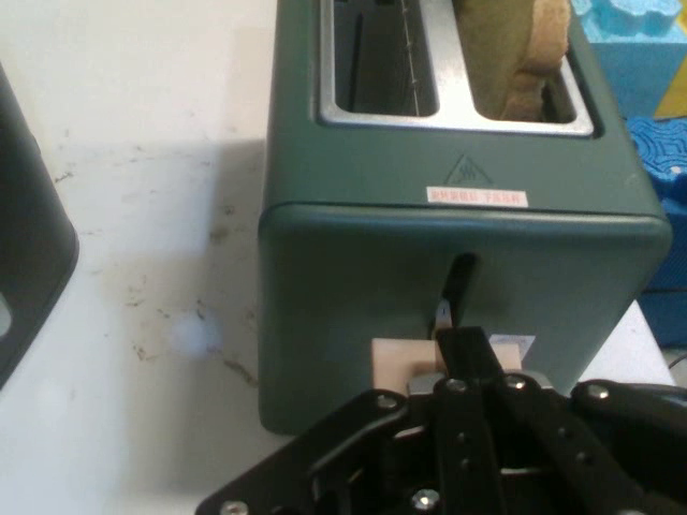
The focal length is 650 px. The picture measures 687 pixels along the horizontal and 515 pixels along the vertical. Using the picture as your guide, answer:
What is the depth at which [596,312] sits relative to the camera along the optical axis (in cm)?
22.5

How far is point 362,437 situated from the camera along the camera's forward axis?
12.6cm

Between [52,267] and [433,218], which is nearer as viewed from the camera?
[433,218]

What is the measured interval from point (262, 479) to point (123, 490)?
20.1 cm

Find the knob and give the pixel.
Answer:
[400,362]

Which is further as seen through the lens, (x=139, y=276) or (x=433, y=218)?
(x=139, y=276)

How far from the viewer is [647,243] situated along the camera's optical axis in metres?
0.199

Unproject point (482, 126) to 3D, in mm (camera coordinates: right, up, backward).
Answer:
(46, 43, -215)

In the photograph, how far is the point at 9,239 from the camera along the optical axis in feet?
0.948

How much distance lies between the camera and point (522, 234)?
0.194m

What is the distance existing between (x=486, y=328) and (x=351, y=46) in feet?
0.589

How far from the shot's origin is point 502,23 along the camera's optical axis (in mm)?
258

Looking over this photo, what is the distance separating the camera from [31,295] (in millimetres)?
316

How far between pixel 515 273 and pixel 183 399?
0.594ft

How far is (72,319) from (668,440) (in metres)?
0.290

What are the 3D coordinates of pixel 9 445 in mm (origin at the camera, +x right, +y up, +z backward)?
(-149, -84, -292)

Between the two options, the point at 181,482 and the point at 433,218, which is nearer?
the point at 433,218

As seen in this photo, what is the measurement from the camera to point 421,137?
0.210 metres
